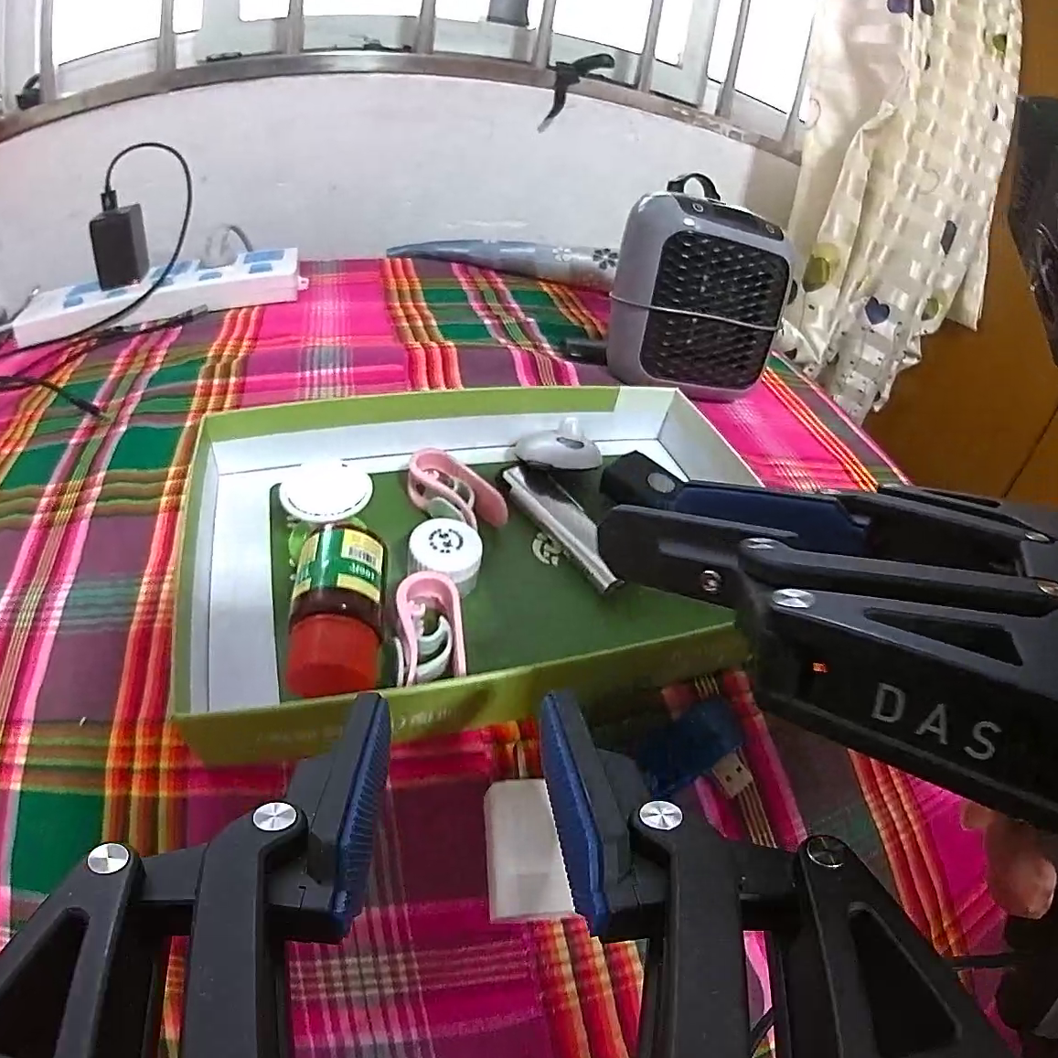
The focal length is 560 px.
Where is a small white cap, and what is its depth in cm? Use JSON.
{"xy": [443, 546], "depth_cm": 20.3}
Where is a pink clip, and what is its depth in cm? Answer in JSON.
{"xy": [433, 480], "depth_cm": 22.7}
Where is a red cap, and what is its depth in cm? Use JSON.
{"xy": [332, 649], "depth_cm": 15.7}
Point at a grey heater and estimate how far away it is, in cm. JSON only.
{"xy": [702, 282], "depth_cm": 27.6}
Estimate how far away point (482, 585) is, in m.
0.216
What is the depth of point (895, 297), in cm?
64.1
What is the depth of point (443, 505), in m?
0.223
